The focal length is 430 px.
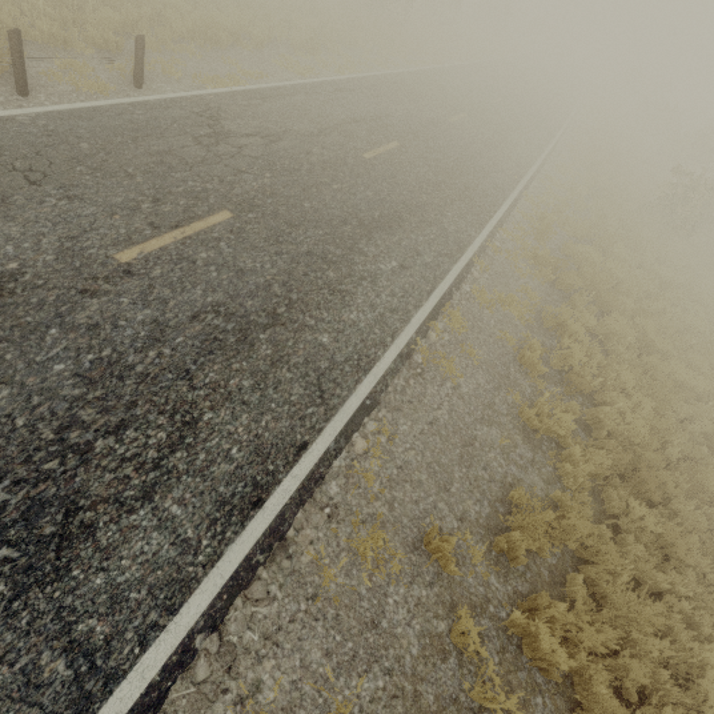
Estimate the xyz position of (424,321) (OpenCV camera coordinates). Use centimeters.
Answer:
(121, -64, 776)

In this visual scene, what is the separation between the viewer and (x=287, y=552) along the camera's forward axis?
4438mm

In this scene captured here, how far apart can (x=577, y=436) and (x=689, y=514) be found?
2.05 metres

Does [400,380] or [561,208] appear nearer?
[400,380]

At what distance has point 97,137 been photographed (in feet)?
23.3

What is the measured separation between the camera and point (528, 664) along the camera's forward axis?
15.7 ft

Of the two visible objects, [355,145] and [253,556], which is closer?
[253,556]

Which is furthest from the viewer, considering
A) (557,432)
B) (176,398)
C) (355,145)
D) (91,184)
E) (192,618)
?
(355,145)

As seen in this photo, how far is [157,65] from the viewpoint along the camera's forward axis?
1015 centimetres

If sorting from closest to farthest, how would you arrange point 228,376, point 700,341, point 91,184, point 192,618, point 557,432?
point 192,618 → point 228,376 → point 91,184 → point 557,432 → point 700,341

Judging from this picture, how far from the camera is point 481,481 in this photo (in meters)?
6.14

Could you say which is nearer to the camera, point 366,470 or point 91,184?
point 366,470

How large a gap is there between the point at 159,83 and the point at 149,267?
6.64 meters

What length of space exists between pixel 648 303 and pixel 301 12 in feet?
55.1

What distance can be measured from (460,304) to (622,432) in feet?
12.7

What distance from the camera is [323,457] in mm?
5174

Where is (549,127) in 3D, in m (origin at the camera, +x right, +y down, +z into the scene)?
(10.59, -12.70, 23.75)

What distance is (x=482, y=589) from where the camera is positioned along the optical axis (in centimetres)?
512

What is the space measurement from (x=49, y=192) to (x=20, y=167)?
2.19 feet

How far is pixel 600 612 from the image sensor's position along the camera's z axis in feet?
17.4

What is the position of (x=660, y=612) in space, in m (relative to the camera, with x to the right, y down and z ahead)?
(3.75, 3.17, 5.44)

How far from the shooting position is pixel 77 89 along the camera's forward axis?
8065mm
